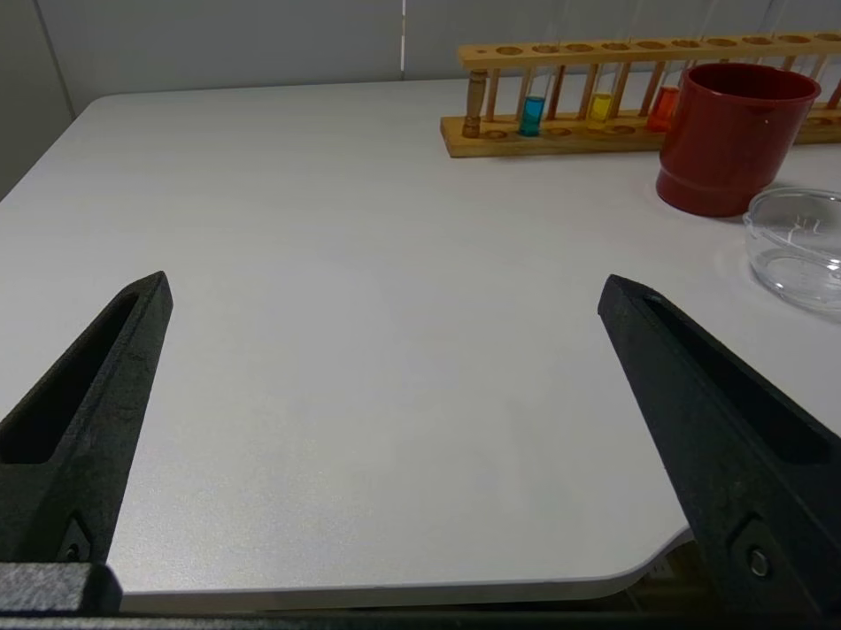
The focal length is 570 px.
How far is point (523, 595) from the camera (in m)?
0.227
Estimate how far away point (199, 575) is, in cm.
23.3
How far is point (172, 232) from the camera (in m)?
0.430
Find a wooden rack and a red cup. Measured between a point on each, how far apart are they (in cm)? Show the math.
Wooden rack: at (481, 135), depth ≈ 51.3 cm
Red cup: at (744, 100), depth ≈ 36.4 cm
Difference in the image plane ≈ 13.5 cm
Depth difference = 51.3 − 36.4 = 14.9 cm
Straight-line distance = √(difference in the image plane² + depth difference²) = √(13.5² + 14.9²) = 20.1 cm
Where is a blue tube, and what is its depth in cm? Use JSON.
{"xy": [532, 106], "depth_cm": 50.6}
